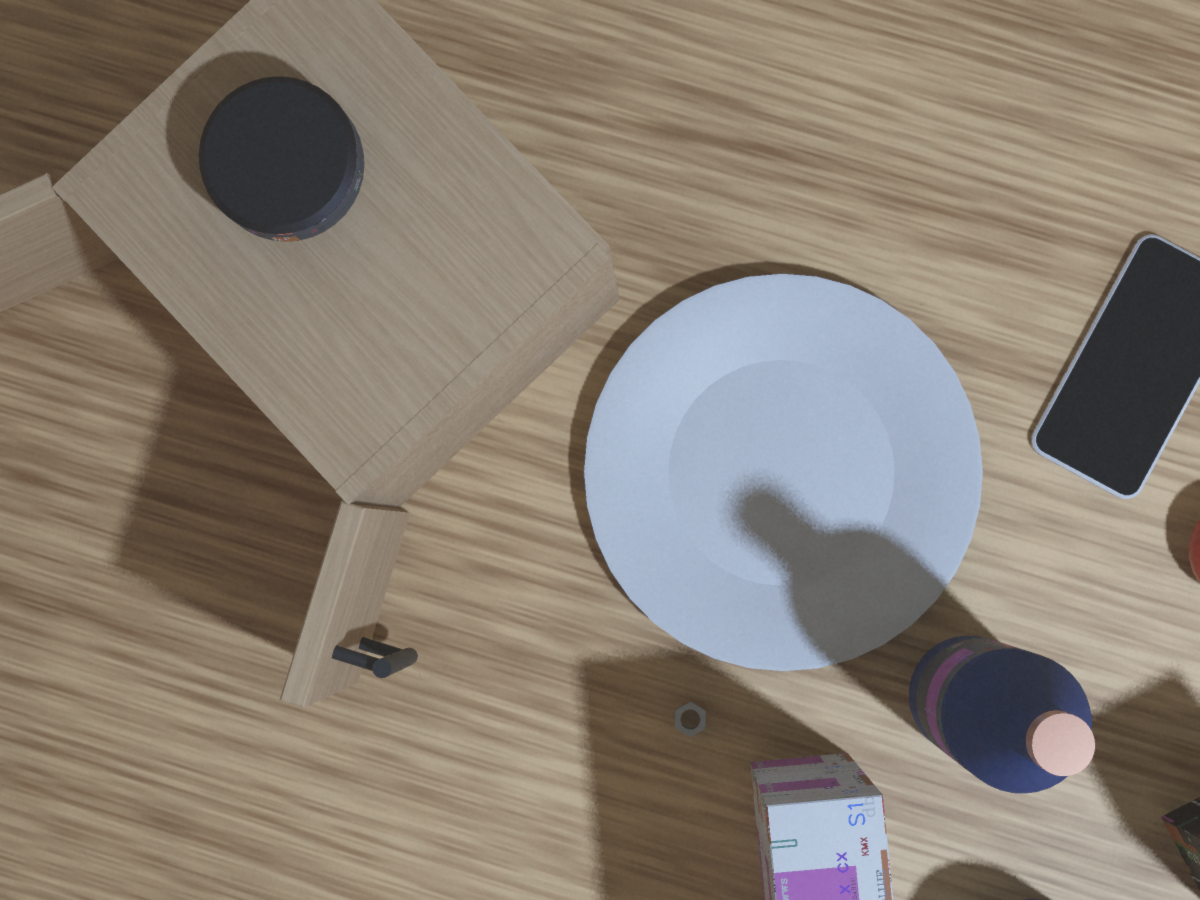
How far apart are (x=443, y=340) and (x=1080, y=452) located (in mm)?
428

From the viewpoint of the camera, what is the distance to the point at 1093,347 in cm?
125.3

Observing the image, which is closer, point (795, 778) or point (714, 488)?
point (795, 778)

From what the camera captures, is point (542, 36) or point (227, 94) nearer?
point (227, 94)

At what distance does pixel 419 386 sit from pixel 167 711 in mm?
330

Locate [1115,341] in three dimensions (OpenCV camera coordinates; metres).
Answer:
(0.326, -0.069, 1.253)

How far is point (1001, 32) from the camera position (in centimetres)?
127.3

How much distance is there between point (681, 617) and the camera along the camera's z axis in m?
1.245

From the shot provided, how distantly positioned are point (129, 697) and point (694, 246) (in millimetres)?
464

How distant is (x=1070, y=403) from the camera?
4.108 feet

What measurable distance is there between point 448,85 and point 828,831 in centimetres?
45.3

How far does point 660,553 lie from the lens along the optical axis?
1254 mm

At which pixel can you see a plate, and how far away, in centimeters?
(783,472), 126.1 centimeters

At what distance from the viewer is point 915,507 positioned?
1.252m

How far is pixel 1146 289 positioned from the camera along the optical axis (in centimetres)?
125.4

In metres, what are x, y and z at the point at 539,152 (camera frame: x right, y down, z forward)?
(-0.039, -0.192, 1.280)

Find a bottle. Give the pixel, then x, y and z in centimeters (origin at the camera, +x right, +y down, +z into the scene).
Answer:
(1002, 713), at (20.8, 13.6, 102.6)

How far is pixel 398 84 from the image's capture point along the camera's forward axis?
1090 millimetres
